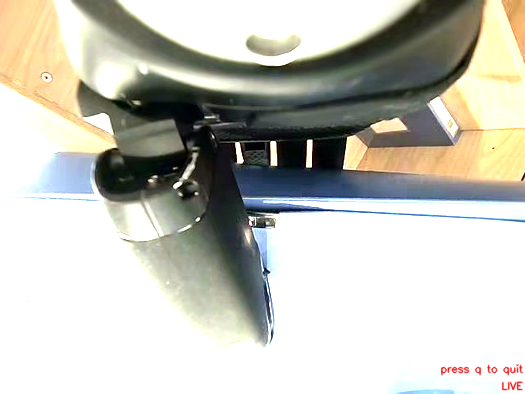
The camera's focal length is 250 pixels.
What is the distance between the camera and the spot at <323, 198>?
93mm, roughly.
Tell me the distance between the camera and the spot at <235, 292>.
The depth is 73mm.
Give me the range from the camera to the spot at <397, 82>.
That's 46mm.
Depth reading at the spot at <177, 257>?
64mm, roughly.
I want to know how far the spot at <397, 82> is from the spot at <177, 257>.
That's roughly 62mm.
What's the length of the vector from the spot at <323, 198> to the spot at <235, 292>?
About 47mm.
